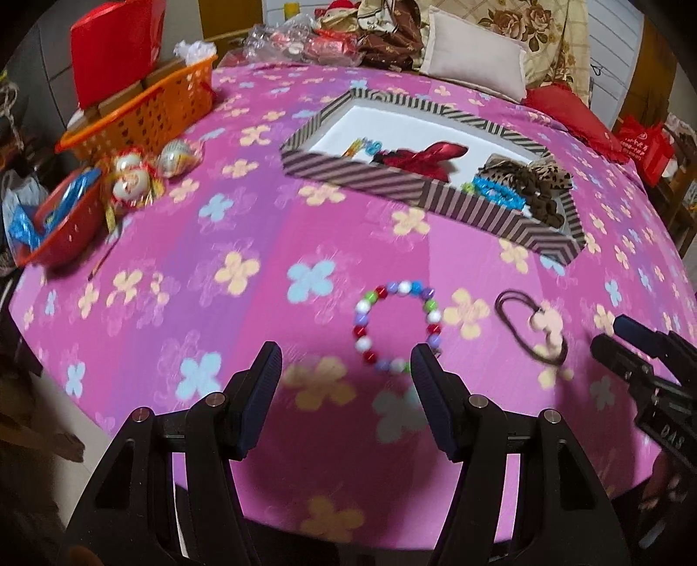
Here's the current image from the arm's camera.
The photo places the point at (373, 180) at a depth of 23.5 cm.
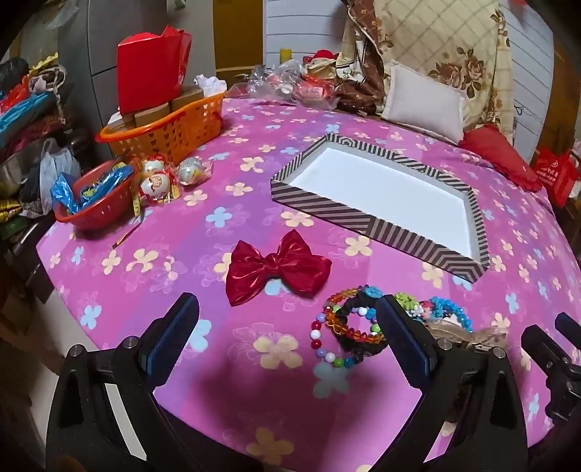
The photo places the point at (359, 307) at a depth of 20.7 cm.
